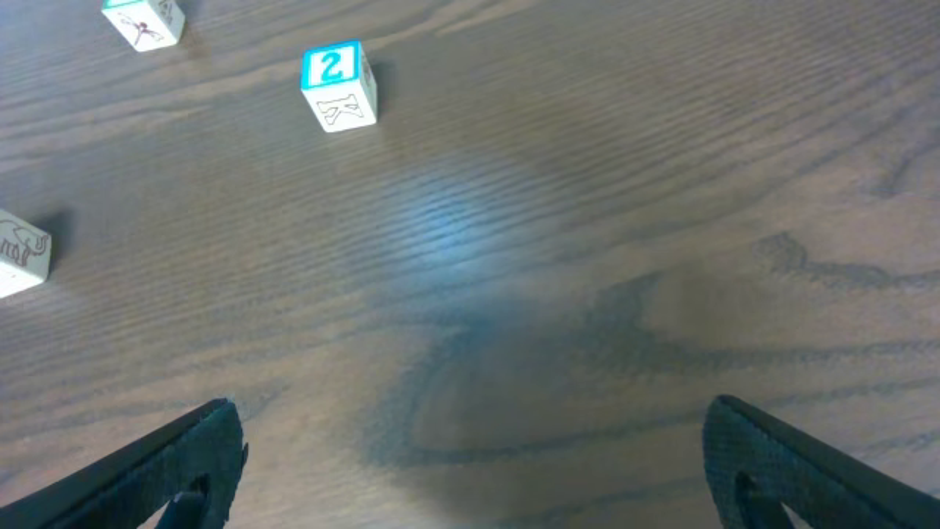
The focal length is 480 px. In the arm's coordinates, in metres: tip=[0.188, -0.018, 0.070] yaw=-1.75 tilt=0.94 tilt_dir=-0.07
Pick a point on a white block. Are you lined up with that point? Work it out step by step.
White block: at (149, 21)
Where the gripper would land if it went straight down: (502, 475)
Error right in the image ≈ -0.210 m
Error up in the image ≈ 0.257 m
Image right, in the arm's axes = (cos(yaw), sin(yaw)) = (cos(-1.75), sin(-1.75)) = (-0.178, -0.984)
Image up, in the arm's axes = (-sin(yaw), cos(yaw)) = (0.984, -0.178)
Move = error right × image right + error up × image up = -0.210 × (-0.178, -0.984) + 0.257 × (0.984, -0.178) = (0.290, 0.161) m
New position = tip + move = (0.188, -0.018) + (0.290, 0.161) = (0.478, 0.143) m
Length of the move = √(0.290² + 0.161²) = 0.332 m
Lined up (within 0.02 m)? 0.332 ≥ 0.02, so no
